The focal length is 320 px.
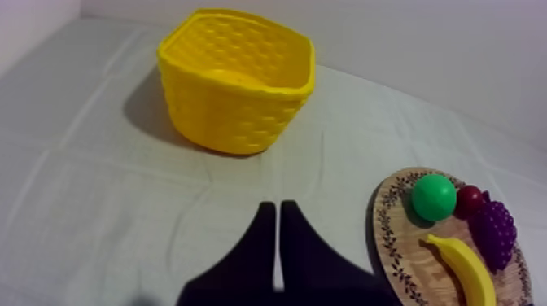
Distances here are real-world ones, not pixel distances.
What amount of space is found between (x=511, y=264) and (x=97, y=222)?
23.42 inches

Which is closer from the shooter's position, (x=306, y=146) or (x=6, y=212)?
(x=6, y=212)

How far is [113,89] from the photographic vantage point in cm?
44.9

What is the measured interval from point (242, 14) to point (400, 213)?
0.388 m

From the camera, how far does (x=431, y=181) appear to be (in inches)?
15.65

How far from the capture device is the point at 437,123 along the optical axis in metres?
0.669

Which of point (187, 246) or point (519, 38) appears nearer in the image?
point (187, 246)

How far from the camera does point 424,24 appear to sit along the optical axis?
1.989ft

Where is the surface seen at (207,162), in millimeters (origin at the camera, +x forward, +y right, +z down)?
(396, -83, 9)

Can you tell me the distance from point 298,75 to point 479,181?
442 mm

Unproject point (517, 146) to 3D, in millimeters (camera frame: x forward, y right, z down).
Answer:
(755, 752, -26)

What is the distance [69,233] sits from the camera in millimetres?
263

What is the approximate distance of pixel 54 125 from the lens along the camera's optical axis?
0.360 meters

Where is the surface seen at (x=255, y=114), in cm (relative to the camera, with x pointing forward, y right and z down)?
(35.4, -1.9, -4.6)

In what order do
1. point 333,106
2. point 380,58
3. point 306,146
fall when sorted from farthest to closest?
point 380,58 → point 333,106 → point 306,146

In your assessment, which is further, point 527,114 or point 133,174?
point 527,114

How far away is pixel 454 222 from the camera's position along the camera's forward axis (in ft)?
1.425

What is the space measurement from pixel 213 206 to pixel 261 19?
1.020 feet

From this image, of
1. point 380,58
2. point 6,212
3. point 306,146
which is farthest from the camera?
point 380,58

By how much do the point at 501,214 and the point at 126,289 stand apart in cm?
52.2

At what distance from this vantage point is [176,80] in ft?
1.105

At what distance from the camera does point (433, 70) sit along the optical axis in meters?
0.675

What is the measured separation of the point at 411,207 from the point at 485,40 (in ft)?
1.707
